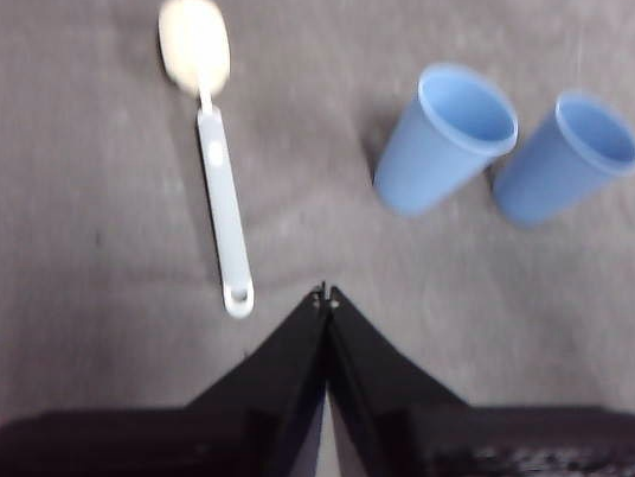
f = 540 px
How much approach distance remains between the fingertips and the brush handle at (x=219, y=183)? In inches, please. That'd be 9.9 in.
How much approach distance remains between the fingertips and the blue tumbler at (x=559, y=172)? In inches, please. That'd be 11.6 in.
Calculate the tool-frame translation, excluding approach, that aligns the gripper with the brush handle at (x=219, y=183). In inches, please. Move 3.0 in left and 2.2 in down.
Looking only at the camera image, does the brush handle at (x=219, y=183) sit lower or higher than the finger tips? In the camera image, the brush handle at (x=219, y=183) appears higher than the finger tips.
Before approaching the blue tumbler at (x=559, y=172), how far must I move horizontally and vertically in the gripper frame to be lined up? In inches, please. It's 7.3 in right and 2.4 in down.
